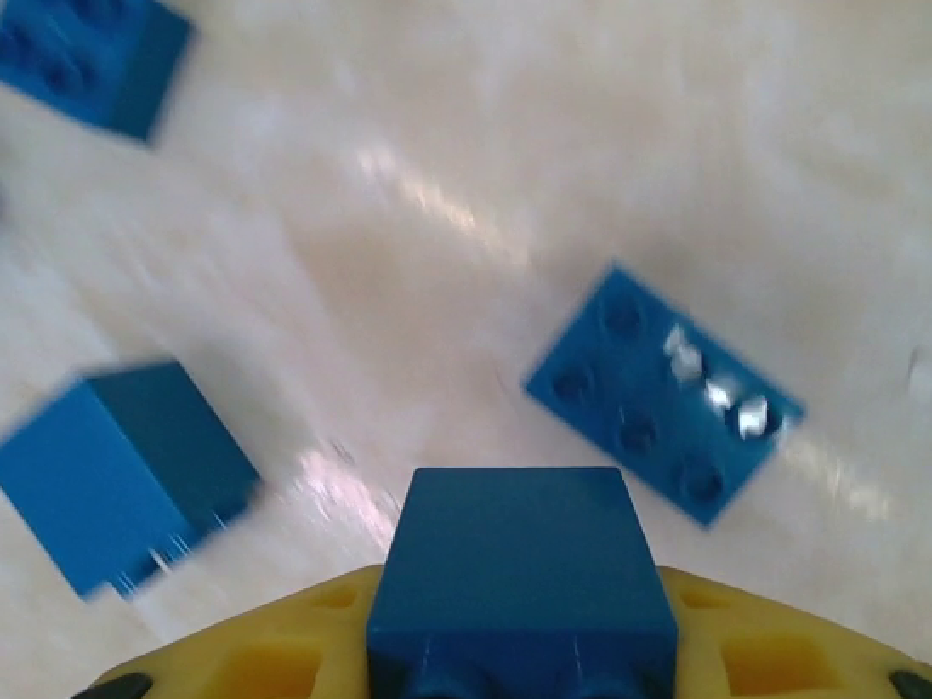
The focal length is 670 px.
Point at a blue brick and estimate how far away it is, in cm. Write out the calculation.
Location: (123, 471)
Endpoints: (65, 391), (183, 555)
Size in pixels = √((183 - 65)² + (555 - 391)²) = 202 px
Physical size ≈ 4.1 cm
Distance from the camera = focal length · physical size / size in pixels = 670 · 4.1 / 202 = 13.6 cm
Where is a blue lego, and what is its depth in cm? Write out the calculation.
Location: (524, 628)
Endpoints: (373, 609), (670, 609)
Size in pixels = 670 - 373 = 297 px
Physical size ≈ 3.0 cm
Distance from the camera = focal length · physical size / size in pixels = 670 · 3.0 / 297 = 6.8 cm
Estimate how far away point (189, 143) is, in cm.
15.9
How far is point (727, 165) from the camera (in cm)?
14.4
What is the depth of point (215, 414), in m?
0.17
